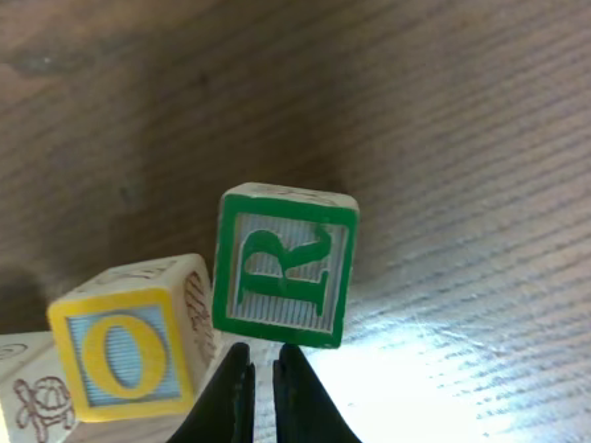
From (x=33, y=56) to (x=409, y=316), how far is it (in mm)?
126

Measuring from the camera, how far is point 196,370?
98mm

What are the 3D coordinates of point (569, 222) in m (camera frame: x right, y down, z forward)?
(0.070, 0.000, 0.115)

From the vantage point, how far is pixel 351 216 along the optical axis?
8.4 centimetres

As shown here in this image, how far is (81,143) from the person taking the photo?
0.379ft

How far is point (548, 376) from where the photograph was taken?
122 millimetres

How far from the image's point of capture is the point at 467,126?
0.368 feet

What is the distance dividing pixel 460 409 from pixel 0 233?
14.3cm

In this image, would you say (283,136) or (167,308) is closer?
(167,308)

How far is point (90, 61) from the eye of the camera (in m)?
0.112

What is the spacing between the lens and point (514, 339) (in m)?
0.121

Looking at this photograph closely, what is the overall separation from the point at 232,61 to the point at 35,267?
8.4cm

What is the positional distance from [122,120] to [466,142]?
0.091 metres

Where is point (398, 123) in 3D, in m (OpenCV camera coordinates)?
(0.026, -0.025, 0.113)

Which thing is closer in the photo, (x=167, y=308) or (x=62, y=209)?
(x=167, y=308)

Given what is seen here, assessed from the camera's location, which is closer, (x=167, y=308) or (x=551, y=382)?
(x=167, y=308)

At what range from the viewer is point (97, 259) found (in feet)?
0.397

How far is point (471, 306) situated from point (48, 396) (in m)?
0.118

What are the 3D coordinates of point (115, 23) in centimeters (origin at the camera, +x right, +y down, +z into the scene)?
(-4.8, -5.3, 11.0)

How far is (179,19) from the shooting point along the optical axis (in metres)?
0.110
